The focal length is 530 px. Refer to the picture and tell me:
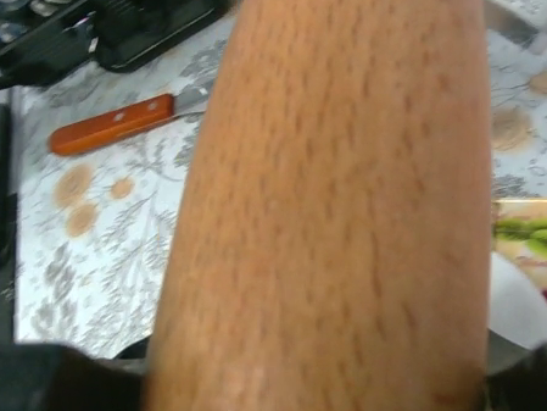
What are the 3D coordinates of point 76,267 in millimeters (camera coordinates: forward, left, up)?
(393, 139, -44)

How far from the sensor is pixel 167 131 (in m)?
0.422

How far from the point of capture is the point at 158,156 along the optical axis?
1.349 feet

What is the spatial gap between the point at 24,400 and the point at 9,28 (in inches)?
21.98

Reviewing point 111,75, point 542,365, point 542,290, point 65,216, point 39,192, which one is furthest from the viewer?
point 111,75

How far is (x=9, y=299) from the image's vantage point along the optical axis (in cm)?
40.9

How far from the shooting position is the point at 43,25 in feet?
1.602

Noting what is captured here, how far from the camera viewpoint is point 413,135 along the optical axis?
0.050 metres

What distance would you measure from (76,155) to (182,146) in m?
0.113

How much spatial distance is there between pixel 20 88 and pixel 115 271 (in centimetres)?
30.0

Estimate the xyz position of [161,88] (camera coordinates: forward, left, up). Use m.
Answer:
(0.453, 0.093, 0.099)

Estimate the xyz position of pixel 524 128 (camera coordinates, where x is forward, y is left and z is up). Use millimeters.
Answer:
(279, -140, 43)

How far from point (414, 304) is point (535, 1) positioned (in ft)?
0.568

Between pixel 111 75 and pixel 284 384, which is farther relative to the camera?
pixel 111 75

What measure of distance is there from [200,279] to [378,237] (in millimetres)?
17

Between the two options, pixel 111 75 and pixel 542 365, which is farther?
pixel 111 75

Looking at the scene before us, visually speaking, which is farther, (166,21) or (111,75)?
(111,75)

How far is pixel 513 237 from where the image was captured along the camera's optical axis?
0.815 ft

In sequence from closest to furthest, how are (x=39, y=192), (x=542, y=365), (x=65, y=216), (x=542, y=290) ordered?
(x=542, y=365)
(x=542, y=290)
(x=65, y=216)
(x=39, y=192)

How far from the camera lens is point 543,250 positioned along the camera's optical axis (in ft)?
0.786

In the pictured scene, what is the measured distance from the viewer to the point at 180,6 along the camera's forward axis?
18.43 inches

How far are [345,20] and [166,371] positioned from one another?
0.039 meters

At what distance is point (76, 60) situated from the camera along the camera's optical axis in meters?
0.523
